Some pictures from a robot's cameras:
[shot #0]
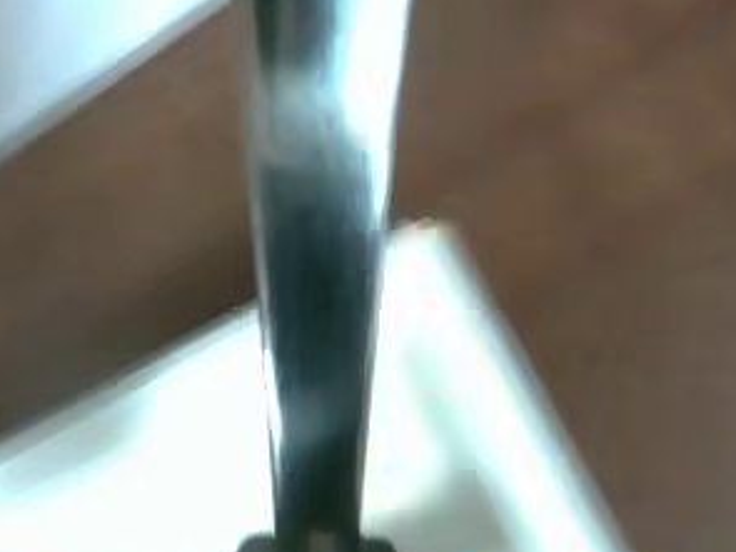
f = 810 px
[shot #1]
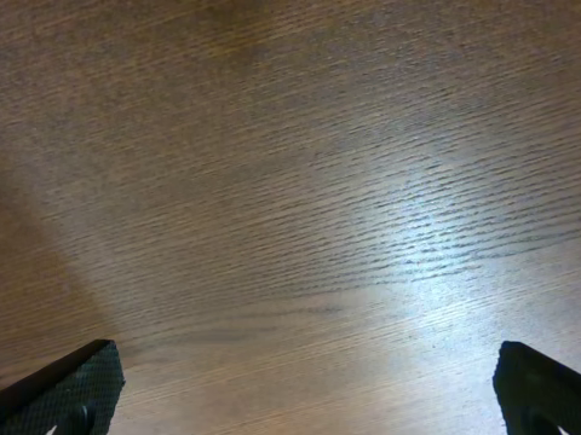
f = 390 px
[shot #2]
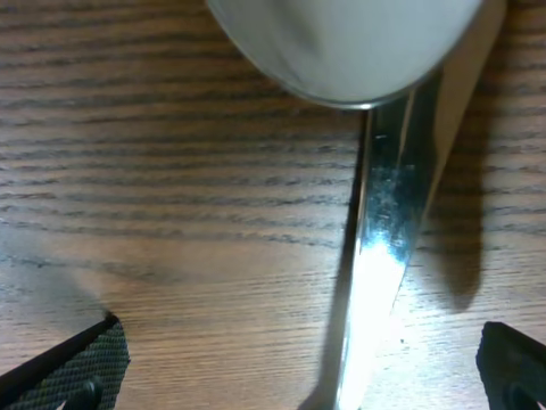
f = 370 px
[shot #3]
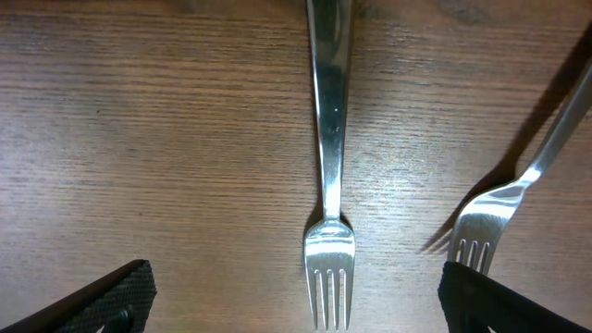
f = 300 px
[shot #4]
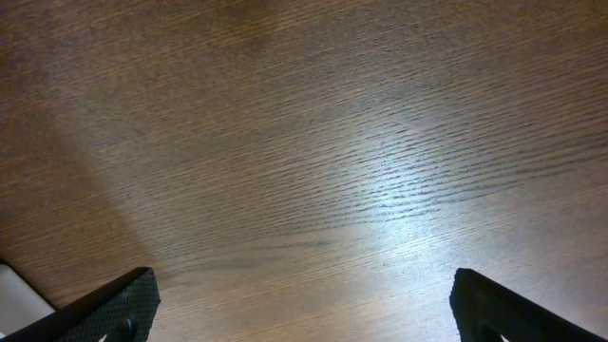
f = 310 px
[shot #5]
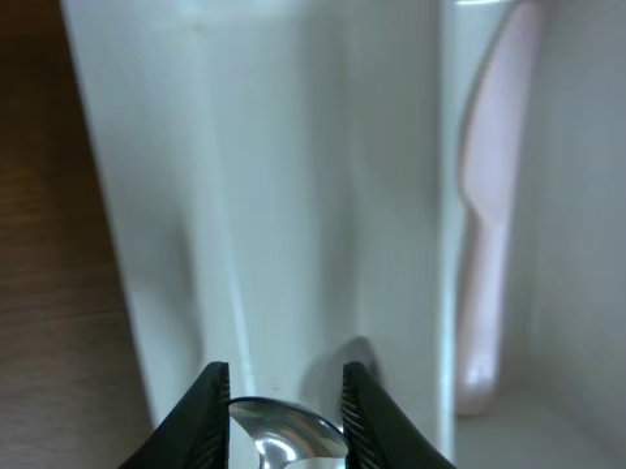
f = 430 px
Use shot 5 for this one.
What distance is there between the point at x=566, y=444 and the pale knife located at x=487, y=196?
About 111 millimeters
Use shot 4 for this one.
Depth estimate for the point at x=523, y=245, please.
About 234 millimeters
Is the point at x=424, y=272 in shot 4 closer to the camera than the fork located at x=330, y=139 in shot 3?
No
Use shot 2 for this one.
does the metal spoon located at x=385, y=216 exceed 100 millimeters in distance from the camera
No
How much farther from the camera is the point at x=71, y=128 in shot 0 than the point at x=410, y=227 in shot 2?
253 millimeters
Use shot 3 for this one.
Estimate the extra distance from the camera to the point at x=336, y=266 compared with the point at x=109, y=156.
About 31 millimeters
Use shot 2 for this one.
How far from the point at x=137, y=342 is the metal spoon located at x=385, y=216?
About 74 millimeters
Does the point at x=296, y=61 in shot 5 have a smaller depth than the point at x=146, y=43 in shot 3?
No
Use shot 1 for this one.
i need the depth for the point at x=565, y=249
About 194 millimeters
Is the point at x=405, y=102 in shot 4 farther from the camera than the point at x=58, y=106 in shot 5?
Yes
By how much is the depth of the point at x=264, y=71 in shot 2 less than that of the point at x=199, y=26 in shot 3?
43 millimeters
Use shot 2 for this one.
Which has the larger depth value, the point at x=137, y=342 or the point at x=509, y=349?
The point at x=137, y=342
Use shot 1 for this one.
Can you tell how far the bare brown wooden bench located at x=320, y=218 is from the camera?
About 173 millimeters
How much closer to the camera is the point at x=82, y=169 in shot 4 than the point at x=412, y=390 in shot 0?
125 millimeters
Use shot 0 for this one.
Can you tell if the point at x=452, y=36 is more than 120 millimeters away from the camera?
Yes
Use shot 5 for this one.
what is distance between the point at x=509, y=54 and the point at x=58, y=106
About 168 millimeters
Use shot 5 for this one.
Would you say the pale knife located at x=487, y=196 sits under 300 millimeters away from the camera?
Yes
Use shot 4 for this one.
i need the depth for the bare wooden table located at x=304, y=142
About 167 millimeters
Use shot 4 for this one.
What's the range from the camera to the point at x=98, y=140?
About 152 millimeters
